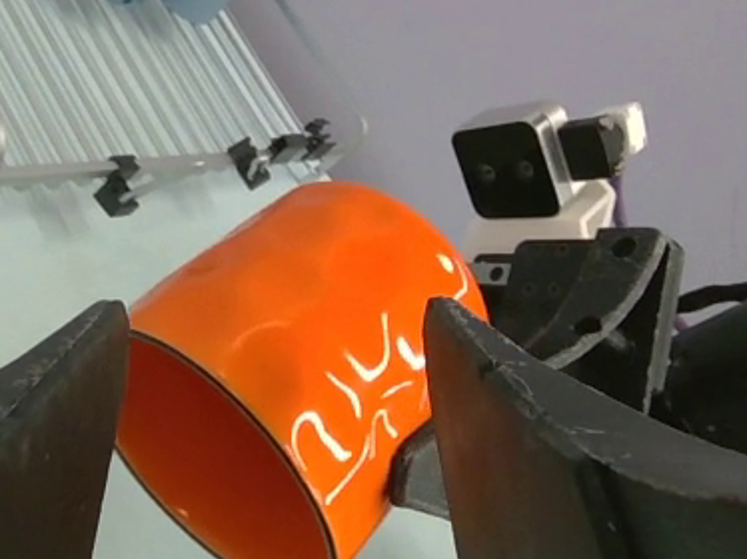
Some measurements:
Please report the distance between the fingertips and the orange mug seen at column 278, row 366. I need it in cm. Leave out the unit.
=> 3.4
